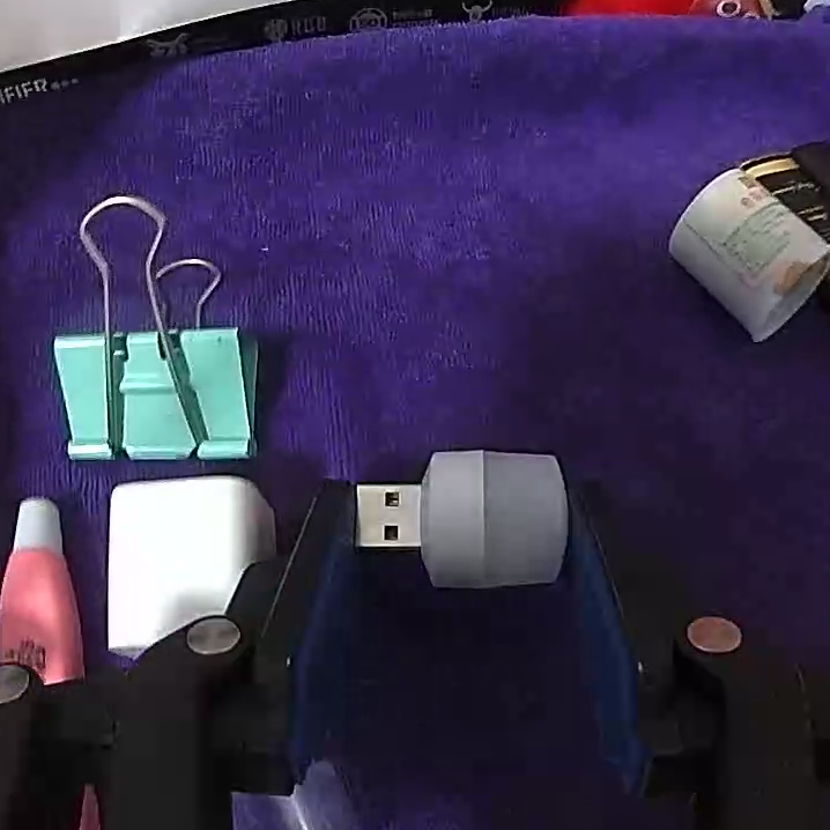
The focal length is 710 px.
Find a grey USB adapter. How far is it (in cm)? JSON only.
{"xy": [473, 519], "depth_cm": 10.5}
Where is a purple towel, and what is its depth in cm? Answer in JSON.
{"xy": [473, 213], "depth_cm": 17.8}
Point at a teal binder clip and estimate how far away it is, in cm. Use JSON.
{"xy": [155, 380], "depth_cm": 13.1}
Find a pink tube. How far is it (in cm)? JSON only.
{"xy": [42, 594], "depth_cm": 10.9}
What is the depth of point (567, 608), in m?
0.125
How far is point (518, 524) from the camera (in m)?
0.106
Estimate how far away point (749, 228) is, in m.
0.148
